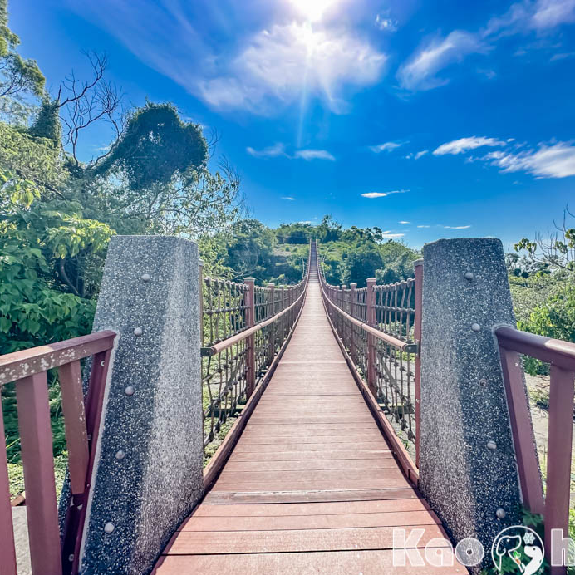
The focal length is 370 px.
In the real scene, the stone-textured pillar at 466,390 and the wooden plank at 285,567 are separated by 1.12 m, point to point.
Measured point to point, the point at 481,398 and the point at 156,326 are 1.47 m apart.
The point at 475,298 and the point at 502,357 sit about 0.28 m from each other.
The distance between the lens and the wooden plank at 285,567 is 1.64 m.
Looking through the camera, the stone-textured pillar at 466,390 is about 1.67 m away.
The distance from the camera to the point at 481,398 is 1.64 m.
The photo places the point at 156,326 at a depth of 1.64 m.
